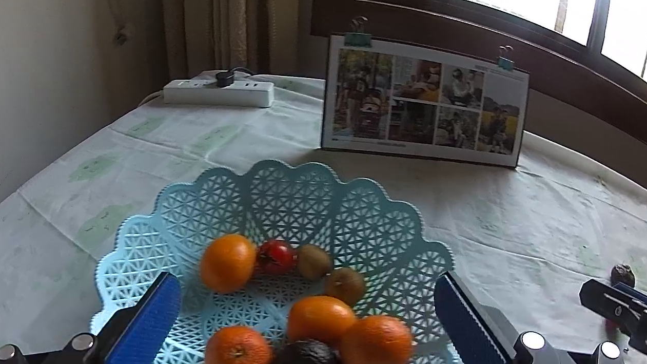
the red tomato grip opening: 2.7 cm
nearer the camera, the light blue basket or the white power strip: The light blue basket
farther from viewpoint the clipped photo board vs the red tomato: The clipped photo board
